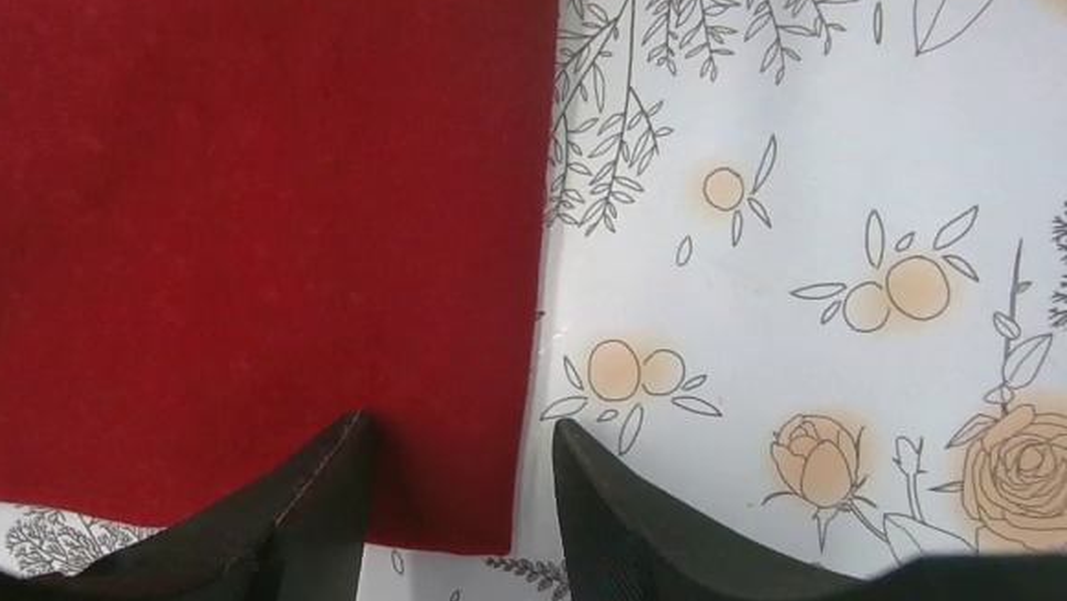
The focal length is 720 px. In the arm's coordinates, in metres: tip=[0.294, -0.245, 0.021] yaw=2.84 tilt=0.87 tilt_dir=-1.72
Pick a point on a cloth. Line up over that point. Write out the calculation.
Cloth: pixel (219, 151)
Where the gripper would land: (461, 427)
Gap right in the picture ≈ -0.054 m
Gap up in the picture ≈ 0.059 m
Picture right, in the arm's axes = (cos(yaw), sin(yaw)) = (cos(2.84), sin(2.84)) = (-0.955, 0.297)
Picture up, in the arm's axes = (-sin(yaw), cos(yaw)) = (-0.297, -0.955)
Move = gap right × picture right + gap up × picture up = -0.054 × (-0.955, 0.297) + 0.059 × (-0.297, -0.955) = (0.034, -0.072) m
Goal = tip + move = (0.294, -0.245) + (0.034, -0.072) = (0.328, -0.317) m
Length of the move = √(0.034² + (-0.072)²) = 0.080 m
Lined up to begin with (within 0.02 m)? 0.080 ≥ 0.02, so no
